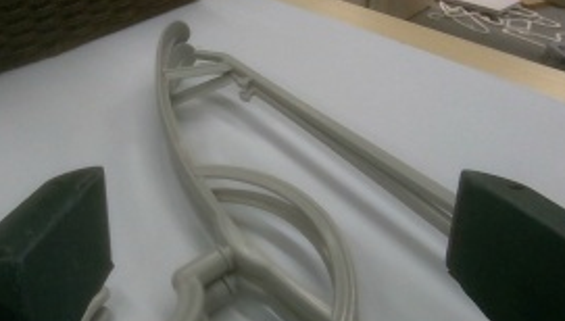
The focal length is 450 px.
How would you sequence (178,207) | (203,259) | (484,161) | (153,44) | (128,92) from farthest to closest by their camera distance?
(153,44) → (128,92) → (484,161) → (178,207) → (203,259)

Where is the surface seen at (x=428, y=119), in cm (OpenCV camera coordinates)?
(10.6, -3.0, 34.7)

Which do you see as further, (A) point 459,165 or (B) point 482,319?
(A) point 459,165

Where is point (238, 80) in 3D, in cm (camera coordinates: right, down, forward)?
(-3.2, -5.8, 32.5)

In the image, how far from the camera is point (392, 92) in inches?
14.72

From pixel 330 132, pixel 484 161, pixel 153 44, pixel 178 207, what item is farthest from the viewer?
pixel 153 44

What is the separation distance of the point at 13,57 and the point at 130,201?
0.213 meters

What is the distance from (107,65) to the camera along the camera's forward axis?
39.0cm

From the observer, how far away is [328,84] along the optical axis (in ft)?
1.246

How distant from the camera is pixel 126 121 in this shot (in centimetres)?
32.8

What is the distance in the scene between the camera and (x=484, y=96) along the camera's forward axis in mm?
376

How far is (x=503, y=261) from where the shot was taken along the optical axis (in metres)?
0.087

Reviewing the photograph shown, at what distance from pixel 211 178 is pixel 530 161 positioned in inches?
8.25

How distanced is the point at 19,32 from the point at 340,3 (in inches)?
14.43

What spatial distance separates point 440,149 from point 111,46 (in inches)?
11.99

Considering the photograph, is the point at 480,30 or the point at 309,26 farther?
the point at 480,30

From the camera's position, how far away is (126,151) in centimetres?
30.1

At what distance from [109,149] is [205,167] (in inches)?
3.05

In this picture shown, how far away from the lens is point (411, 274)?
0.781 ft

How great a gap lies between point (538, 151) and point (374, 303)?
17.9cm

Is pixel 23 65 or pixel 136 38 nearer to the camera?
pixel 23 65

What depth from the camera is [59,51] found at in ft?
1.321

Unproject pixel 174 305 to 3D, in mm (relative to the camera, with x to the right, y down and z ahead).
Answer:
(-53, 70, 215)
